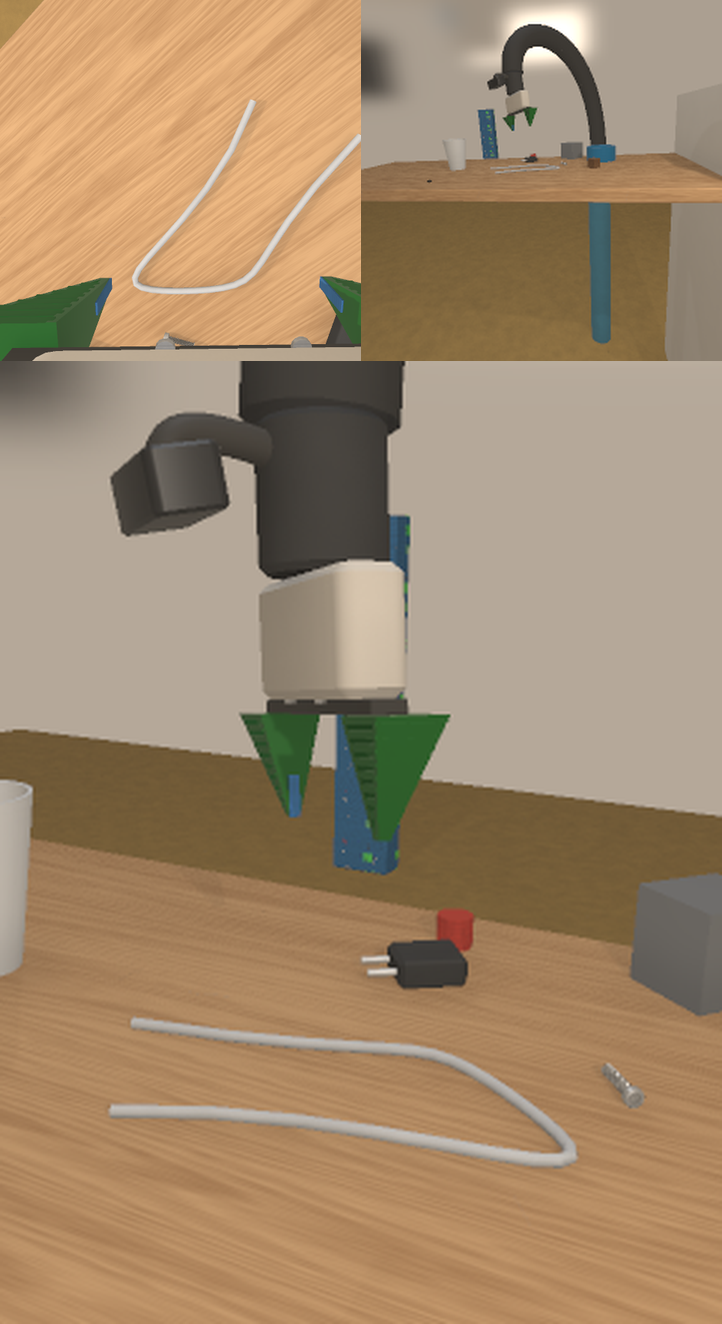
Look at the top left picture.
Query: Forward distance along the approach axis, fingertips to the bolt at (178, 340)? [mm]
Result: About 125 millimetres
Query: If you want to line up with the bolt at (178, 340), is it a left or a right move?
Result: Left
